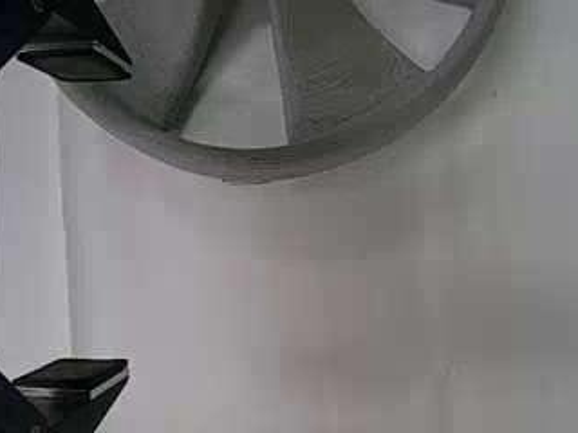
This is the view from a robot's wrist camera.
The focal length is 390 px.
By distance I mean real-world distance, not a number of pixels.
As the crow flies, the spot at pixel (575, 367) to the spot at pixel (385, 132) is 189 mm.
As the crow flies, the spot at pixel (448, 82) to the spot at pixel (470, 109) is 45 mm.
As the crow flies, the spot at pixel (107, 208) to the spot at pixel (80, 262) is 39 mm.
From where the picture was taken, the spot at pixel (385, 132) is about 212 mm away.
From the lens, the spot at pixel (80, 262) is about 263 mm away.
Given the spot at pixel (107, 208) and the spot at pixel (448, 82), the farther one from the lens is the spot at pixel (107, 208).
Measured from the camera, the spot at pixel (470, 109) is 241 mm away.
The camera's distance to the spot at pixel (385, 110) comes out to 219 mm.
